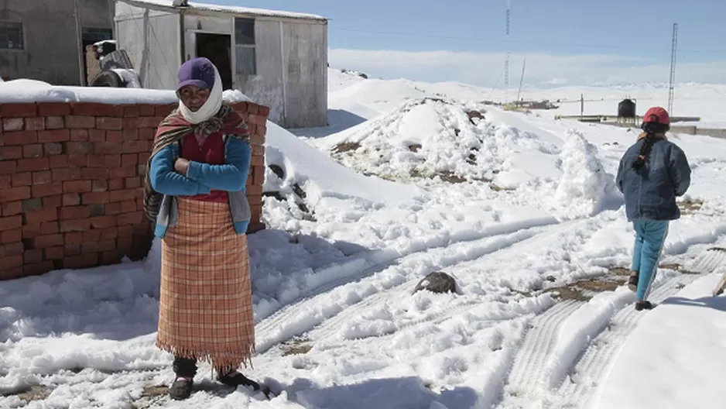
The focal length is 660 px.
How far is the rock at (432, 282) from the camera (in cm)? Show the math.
Edge pixels: (415, 286), (456, 286)
True size ≈ 33.1 cm
Apparent size = 456 - 415 = 41 px
Distance from the camera = focal length · true size / apparent size = 660 · 33.1 / 41 = 532.8 cm
